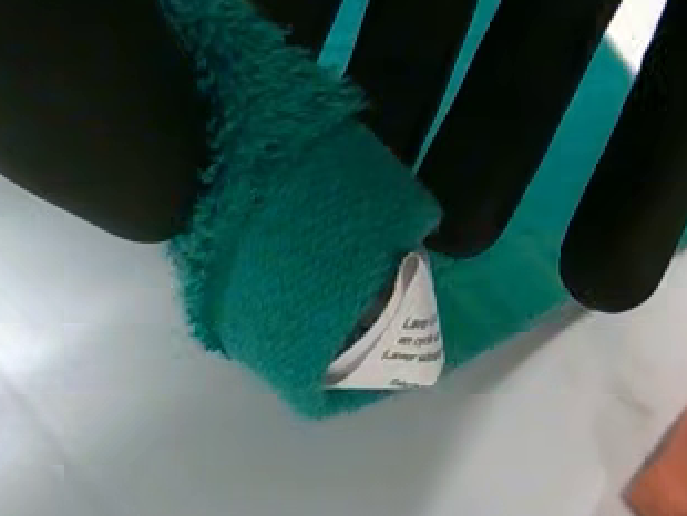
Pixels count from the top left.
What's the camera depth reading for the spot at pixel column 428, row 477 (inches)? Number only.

9.1

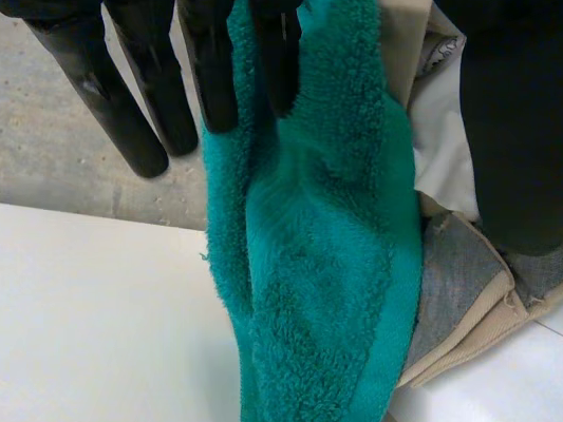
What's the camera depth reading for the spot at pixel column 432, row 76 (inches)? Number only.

6.2

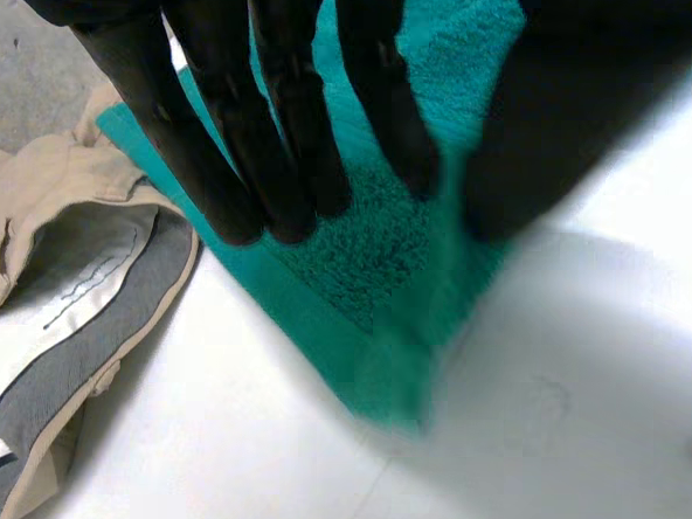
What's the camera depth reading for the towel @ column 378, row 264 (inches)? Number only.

5.9

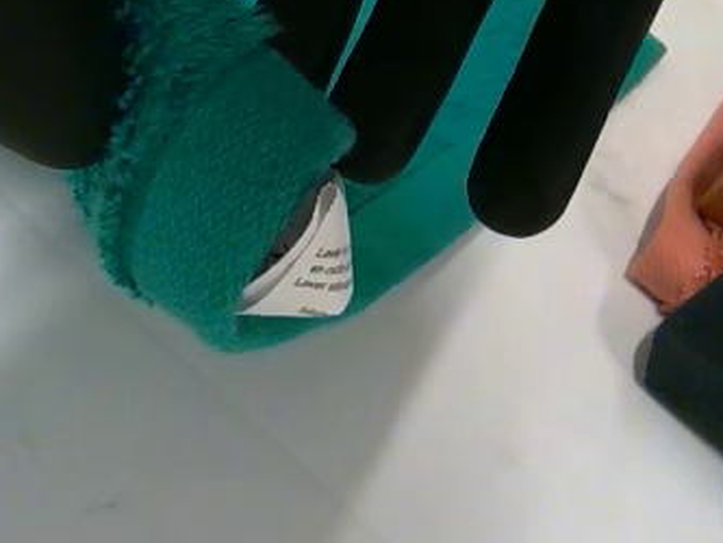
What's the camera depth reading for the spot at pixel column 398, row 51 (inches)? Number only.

5.2

